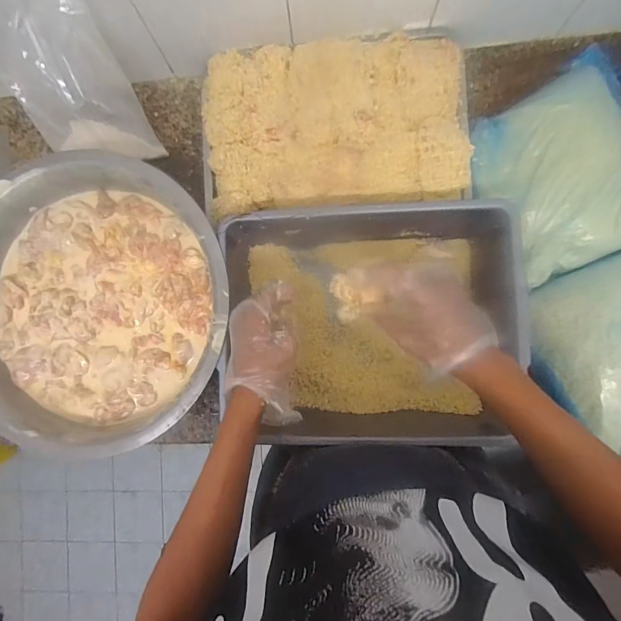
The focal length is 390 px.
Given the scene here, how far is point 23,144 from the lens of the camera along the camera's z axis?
0.657 metres

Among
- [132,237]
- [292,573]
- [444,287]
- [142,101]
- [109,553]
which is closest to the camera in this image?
[292,573]

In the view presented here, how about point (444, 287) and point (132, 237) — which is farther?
point (132, 237)

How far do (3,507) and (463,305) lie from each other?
195.2 cm

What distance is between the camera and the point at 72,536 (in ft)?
4.750

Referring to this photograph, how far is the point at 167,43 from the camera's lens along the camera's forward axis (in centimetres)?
61.3

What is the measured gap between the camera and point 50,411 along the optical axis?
0.547 m

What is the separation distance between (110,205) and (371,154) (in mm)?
391

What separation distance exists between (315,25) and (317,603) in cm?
69.3

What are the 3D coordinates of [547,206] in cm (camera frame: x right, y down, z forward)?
(31.9, -14.0, 55.2)

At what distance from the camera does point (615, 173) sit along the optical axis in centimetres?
54.1

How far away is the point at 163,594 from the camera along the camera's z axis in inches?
13.68

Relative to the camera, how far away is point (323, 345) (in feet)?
1.987

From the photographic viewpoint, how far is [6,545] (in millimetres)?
1388

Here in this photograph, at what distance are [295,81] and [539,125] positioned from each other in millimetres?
340

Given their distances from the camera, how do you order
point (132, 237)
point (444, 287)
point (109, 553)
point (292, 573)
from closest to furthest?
point (292, 573) < point (444, 287) < point (132, 237) < point (109, 553)

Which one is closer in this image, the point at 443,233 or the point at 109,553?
the point at 443,233

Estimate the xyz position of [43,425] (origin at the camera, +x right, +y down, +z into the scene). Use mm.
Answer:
(-382, 166, 525)

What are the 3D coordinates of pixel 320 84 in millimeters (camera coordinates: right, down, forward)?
(12, -316, 558)

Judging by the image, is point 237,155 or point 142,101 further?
point 142,101

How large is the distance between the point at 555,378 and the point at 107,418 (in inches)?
25.06

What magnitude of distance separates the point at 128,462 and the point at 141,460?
2.03 inches

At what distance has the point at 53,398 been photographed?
556mm
